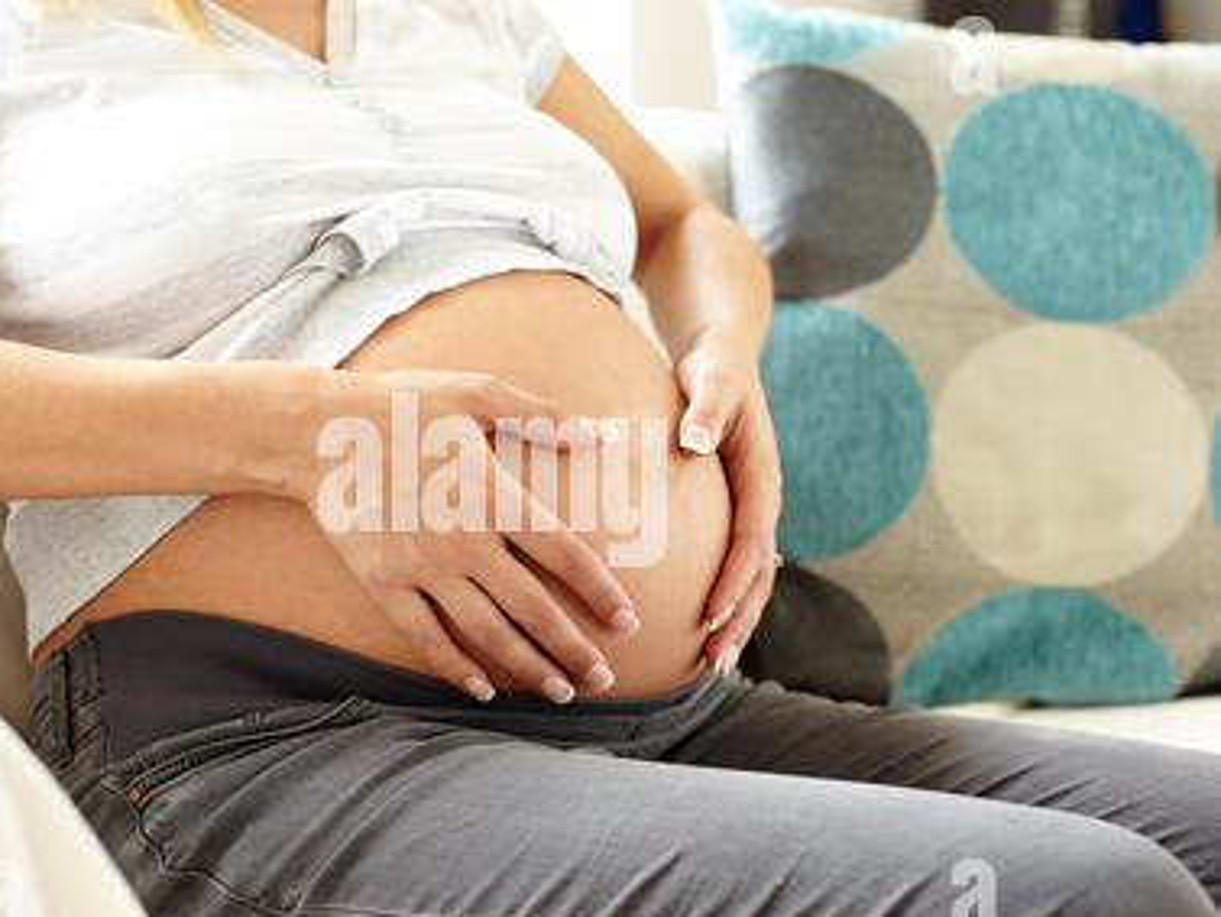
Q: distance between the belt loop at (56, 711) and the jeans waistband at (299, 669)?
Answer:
0.122 meters
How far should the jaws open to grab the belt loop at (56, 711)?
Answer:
0.012 meters
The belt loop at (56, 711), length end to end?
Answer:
0.057 meters
